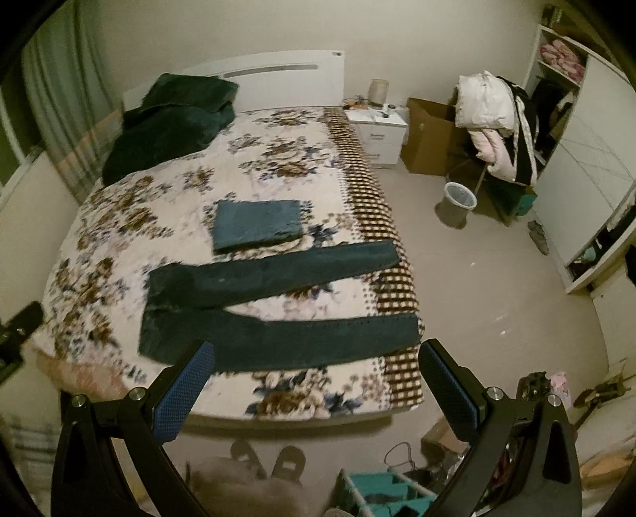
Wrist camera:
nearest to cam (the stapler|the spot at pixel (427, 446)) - Not in frame
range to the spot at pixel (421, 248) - 142 centimeters
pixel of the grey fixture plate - Not in the image
